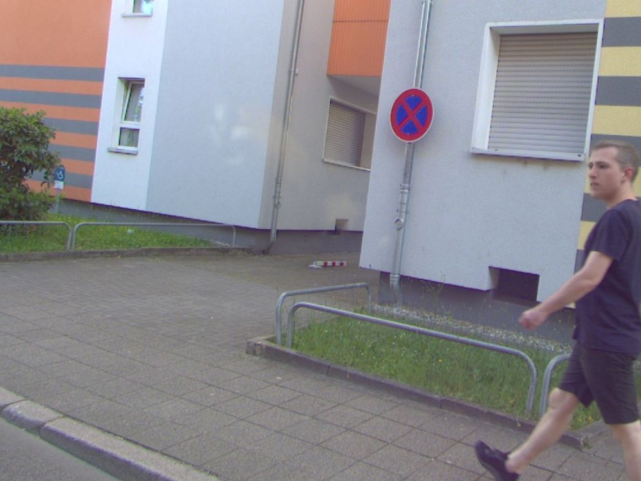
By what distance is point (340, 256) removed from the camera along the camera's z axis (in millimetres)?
14128

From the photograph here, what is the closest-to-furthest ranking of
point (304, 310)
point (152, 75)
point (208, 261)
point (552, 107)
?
point (552, 107)
point (304, 310)
point (208, 261)
point (152, 75)

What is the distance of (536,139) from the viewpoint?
659 cm

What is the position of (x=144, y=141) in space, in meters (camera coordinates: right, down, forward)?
(-3.58, -1.98, 13.82)

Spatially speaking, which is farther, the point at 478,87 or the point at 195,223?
the point at 195,223

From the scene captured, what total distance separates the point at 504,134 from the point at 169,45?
8748 mm

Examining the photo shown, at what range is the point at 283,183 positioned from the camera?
1262 cm

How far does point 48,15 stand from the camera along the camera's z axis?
1548 centimetres

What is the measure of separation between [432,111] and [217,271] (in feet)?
14.8

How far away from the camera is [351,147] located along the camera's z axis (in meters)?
15.1

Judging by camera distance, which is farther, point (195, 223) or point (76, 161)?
point (76, 161)

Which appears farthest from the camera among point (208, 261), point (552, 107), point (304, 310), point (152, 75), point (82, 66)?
point (82, 66)

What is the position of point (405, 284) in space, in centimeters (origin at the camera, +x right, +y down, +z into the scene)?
(100, 50, 743)

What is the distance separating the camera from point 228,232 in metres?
12.8

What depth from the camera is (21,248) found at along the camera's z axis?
9.58m

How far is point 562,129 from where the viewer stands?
6396mm

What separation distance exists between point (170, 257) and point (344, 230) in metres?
5.07

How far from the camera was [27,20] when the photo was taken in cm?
1591

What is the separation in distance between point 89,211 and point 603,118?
39.5 ft

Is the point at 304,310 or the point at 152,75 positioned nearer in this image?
the point at 304,310

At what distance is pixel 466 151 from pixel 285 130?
235 inches

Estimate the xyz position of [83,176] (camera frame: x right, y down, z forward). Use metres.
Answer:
(-5.08, -1.36, 14.81)

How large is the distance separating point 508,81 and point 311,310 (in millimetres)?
3388
